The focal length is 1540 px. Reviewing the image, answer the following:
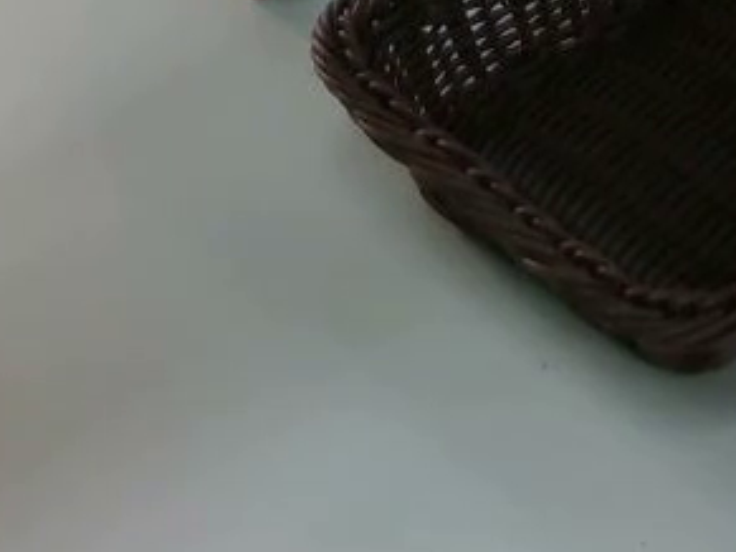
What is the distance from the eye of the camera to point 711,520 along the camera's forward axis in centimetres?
44.9

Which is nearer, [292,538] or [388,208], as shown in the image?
[292,538]

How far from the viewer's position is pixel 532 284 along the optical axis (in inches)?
20.39

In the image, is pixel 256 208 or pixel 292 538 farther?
pixel 256 208

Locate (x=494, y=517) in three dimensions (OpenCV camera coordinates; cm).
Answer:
(3.7, 7.2, 45.4)

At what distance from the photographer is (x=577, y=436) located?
0.47m

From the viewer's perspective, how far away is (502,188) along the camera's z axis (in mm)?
455

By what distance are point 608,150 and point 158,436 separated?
187 millimetres

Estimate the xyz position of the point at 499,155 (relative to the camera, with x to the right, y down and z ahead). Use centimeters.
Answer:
(4.7, -4.3, 54.7)

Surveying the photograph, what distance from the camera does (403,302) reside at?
516mm

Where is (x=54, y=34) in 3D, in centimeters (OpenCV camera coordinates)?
(-12.7, -9.8, 63.1)

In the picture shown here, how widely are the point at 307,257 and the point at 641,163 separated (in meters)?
0.12

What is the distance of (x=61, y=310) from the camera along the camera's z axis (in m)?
0.53

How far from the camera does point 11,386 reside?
0.51m

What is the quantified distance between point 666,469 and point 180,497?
0.483ft

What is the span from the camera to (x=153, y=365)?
506 mm

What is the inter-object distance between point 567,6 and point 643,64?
3.6 centimetres

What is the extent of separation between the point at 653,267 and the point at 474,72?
0.10 meters

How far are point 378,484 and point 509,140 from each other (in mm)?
148

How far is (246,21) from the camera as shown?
2.056ft
